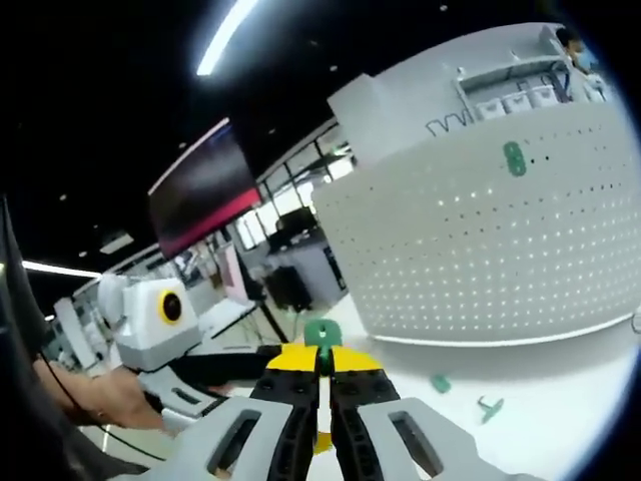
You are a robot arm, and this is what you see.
checking depth order, the mounting plate at (x=501, y=251) or pixel (x=210, y=349) nearer the camera?
=> Pixel (x=210, y=349)
Which is more close to camera, pixel (x=269, y=72) or the green hook assembly at (x=318, y=334)?
=> The green hook assembly at (x=318, y=334)
how much further back is pixel (x=299, y=171) compared to pixel (x=273, y=233)
=> 140.5 cm
I'm wondering how far pixel (x=273, y=233) is from pixel (x=216, y=209).
=> 237.1 cm
